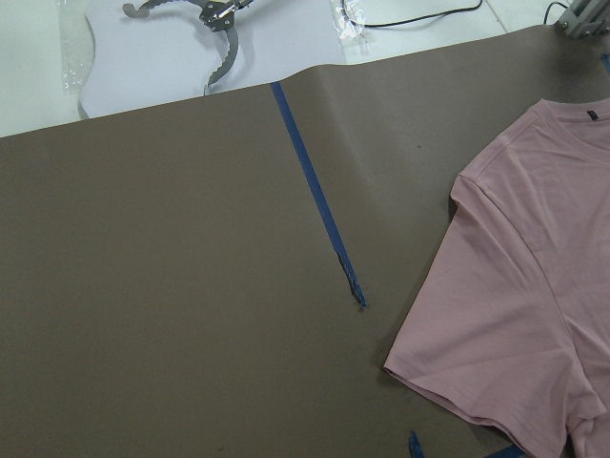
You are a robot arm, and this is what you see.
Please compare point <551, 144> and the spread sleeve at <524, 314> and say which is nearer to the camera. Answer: Of point <551, 144> and the spread sleeve at <524, 314>, the lower depth value goes to the spread sleeve at <524, 314>.
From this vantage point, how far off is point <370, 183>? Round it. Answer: The camera is separated from point <370, 183> by 44 cm.
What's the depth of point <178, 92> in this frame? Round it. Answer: The distance from the camera to point <178, 92> is 57 cm.
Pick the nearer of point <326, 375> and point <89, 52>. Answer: Between point <326, 375> and point <89, 52>, the one more in the foreground is point <326, 375>.
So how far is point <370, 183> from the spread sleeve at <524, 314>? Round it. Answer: The distance of point <370, 183> from the spread sleeve at <524, 314> is about 19 cm.
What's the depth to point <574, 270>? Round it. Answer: Point <574, 270> has a depth from the camera of 43 cm.
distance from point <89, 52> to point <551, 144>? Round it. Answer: A straight line from point <89, 52> to point <551, 144> would be 57 cm long.
